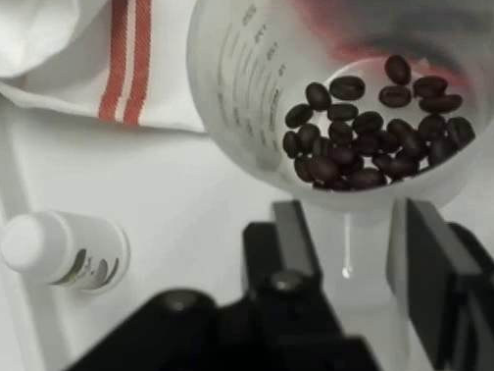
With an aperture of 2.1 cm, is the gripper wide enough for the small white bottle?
no
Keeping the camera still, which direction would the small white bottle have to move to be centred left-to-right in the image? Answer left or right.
right
